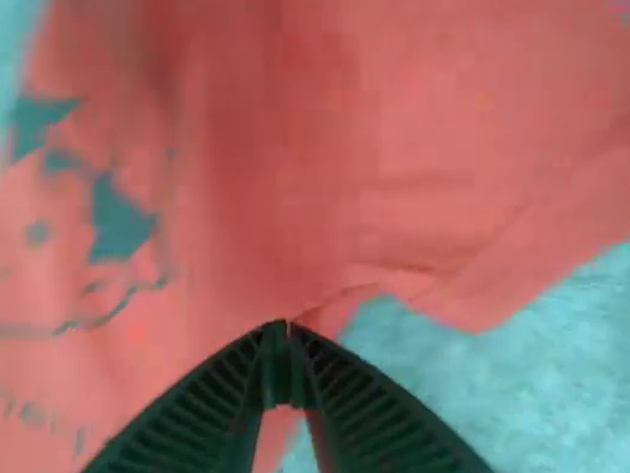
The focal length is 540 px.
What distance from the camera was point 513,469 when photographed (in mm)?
213

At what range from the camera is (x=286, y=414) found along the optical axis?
215mm

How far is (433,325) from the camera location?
0.202 meters

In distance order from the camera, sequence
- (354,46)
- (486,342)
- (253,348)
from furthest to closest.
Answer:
(486,342), (354,46), (253,348)

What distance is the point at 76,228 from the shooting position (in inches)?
7.97

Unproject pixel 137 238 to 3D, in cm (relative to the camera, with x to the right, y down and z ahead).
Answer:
(-6.6, 0.1, 20.1)

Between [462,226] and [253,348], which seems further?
[462,226]

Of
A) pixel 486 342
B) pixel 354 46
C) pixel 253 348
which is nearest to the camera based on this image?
pixel 253 348

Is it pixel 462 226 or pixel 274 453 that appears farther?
pixel 274 453

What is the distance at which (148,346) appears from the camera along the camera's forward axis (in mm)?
211

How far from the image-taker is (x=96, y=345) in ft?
0.698

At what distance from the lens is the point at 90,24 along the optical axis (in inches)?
7.29

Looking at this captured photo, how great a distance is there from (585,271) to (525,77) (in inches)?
2.80

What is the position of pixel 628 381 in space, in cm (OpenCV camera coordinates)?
(11.6, 5.4, 20.0)

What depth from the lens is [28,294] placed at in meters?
0.210

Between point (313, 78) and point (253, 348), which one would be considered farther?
point (313, 78)

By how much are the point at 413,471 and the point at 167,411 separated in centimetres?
4.5

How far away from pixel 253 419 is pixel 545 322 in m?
0.130

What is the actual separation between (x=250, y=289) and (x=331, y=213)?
43 millimetres

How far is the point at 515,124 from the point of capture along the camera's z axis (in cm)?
18.2

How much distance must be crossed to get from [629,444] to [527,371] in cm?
5.0

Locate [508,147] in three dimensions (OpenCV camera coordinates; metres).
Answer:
(0.066, -0.030, 0.184)

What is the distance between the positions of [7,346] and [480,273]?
0.185m
